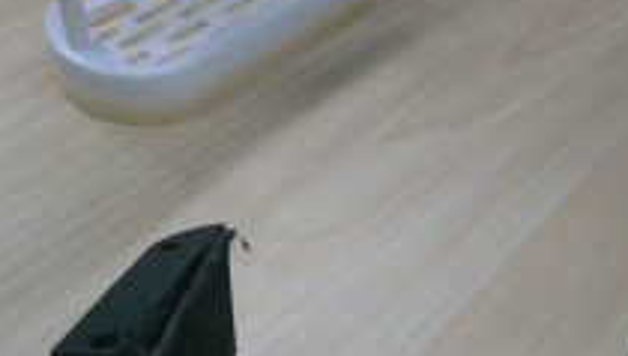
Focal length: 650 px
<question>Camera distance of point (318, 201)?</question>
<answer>0.244 metres</answer>
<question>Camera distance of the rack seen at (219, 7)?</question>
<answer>0.294 metres</answer>
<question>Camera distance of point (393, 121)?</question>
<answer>0.275 metres</answer>
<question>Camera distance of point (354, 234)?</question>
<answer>0.235 metres</answer>
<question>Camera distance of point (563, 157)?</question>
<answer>0.272 metres</answer>
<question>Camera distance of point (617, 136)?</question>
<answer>0.284 metres</answer>
